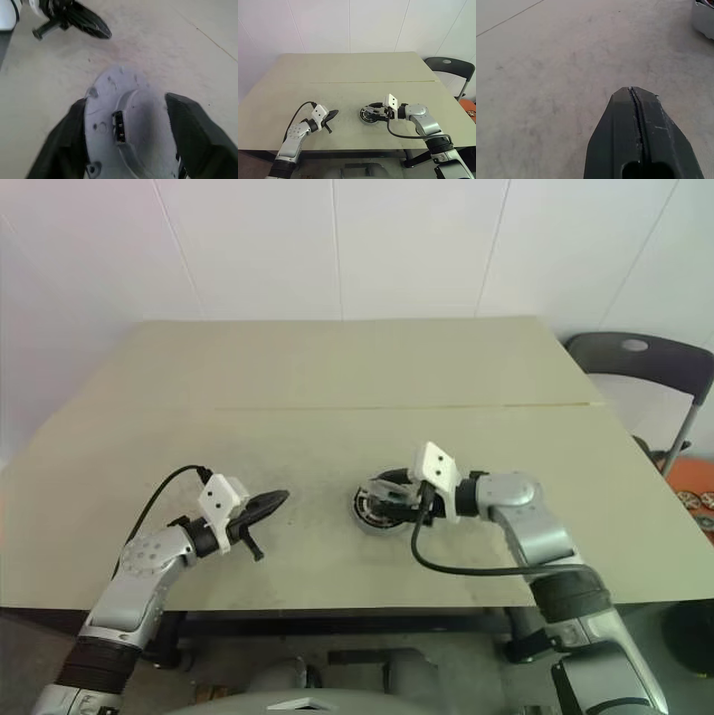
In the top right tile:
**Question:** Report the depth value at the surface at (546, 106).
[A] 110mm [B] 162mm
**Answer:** B

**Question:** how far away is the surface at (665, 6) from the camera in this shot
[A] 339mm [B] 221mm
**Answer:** B

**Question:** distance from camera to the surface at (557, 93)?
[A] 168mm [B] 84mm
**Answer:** A

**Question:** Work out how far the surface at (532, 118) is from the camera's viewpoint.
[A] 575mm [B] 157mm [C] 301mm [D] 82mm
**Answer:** B

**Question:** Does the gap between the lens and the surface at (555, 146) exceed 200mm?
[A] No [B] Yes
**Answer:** A

